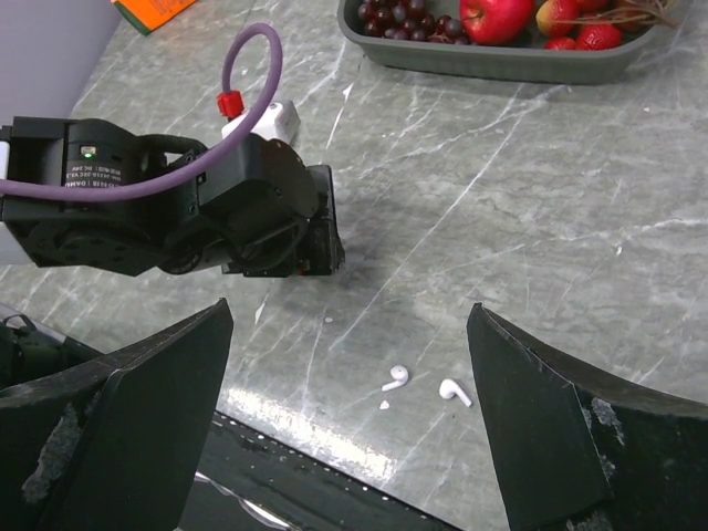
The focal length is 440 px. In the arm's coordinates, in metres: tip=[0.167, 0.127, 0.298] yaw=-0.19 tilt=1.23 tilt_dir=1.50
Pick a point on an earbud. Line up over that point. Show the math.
Earbud: pixel (450, 389)
Going straight down, the gripper lands at: (461, 379)
Error right in the picture ≈ -0.008 m
Error up in the picture ≈ -0.010 m
Picture right, in the arm's axes = (cos(yaw), sin(yaw)) = (cos(-0.19), sin(-0.19)) = (0.982, -0.189)
Picture up, in the arm's axes = (-sin(yaw), cos(yaw)) = (0.189, 0.982)
Move = error right × picture right + error up × picture up = -0.008 × (0.982, -0.189) + (-0.010) × (0.189, 0.982) = (-0.010, -0.008) m
Goal = tip + move = (0.167, 0.127) + (-0.010, -0.008) = (0.157, 0.119) m
Length of the move = √((-0.010)² + (-0.008)²) = 0.013 m
Lined up before the move (within 0.02 m)? 0.013 < 0.02, so yes
